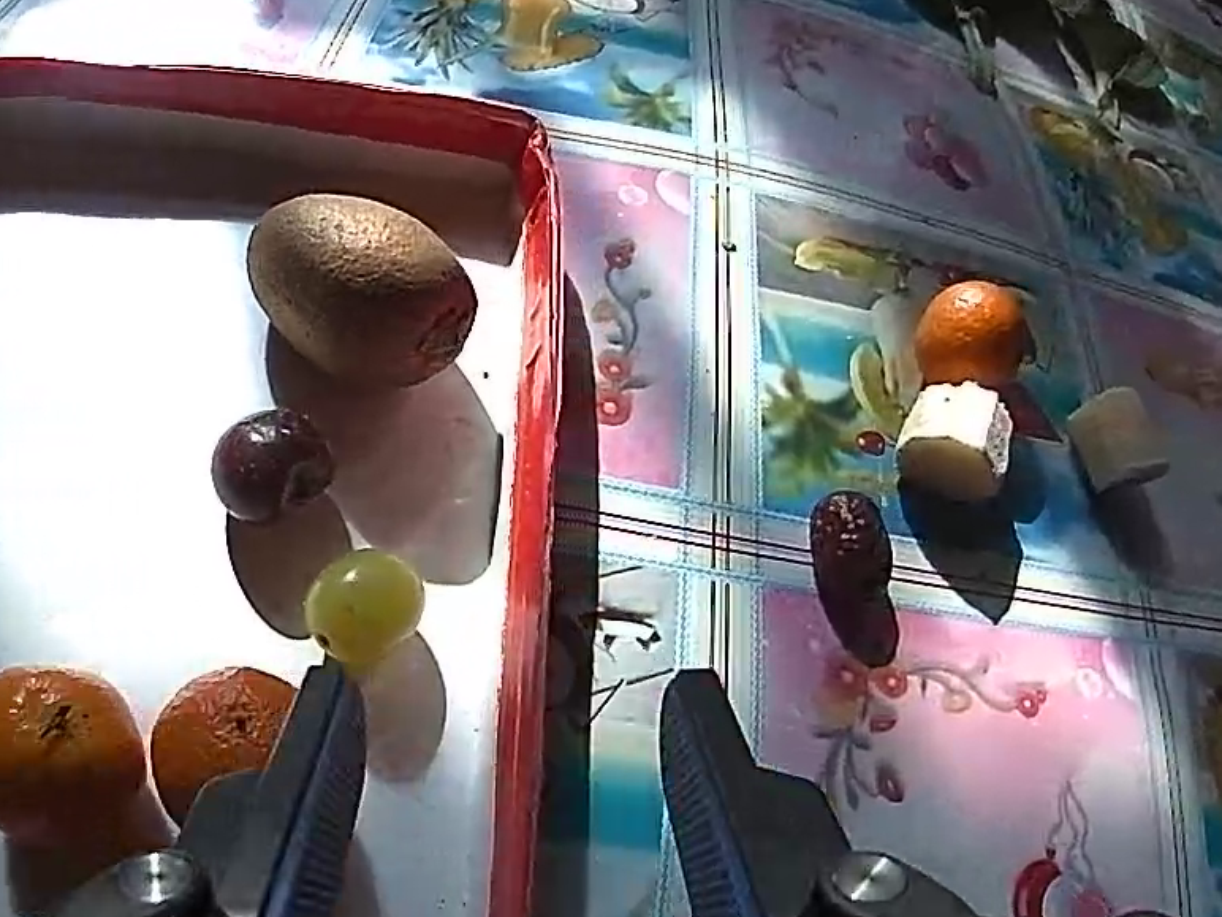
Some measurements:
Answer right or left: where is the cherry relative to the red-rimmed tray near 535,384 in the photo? left
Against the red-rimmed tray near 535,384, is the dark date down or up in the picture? down
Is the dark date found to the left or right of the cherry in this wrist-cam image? right
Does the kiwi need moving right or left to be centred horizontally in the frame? right
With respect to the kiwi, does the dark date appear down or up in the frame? down
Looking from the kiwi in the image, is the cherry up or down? down
